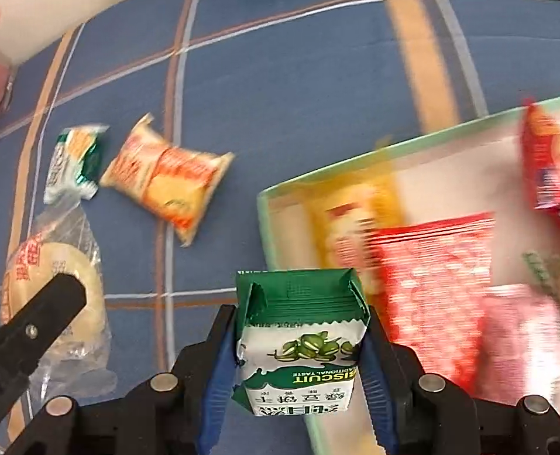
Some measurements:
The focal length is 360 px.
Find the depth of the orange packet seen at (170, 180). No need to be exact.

Around 23 cm.

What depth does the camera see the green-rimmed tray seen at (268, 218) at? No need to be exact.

Around 21 cm.

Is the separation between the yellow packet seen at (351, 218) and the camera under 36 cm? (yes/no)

Yes.

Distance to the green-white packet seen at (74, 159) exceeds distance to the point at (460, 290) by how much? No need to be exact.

Around 13 cm.

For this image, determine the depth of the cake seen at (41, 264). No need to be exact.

Around 13 cm.

